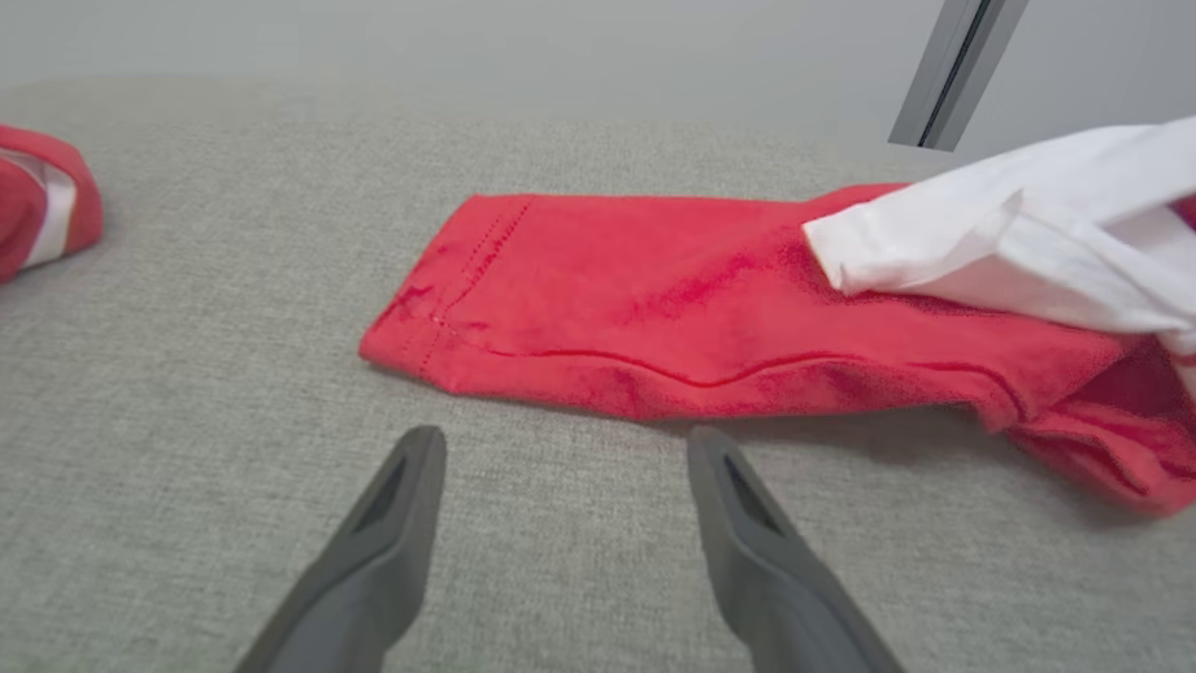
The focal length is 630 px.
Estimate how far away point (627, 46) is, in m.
0.570
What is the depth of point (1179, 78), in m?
0.524
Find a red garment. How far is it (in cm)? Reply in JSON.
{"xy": [621, 305], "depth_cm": 16.4}
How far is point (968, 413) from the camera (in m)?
0.158
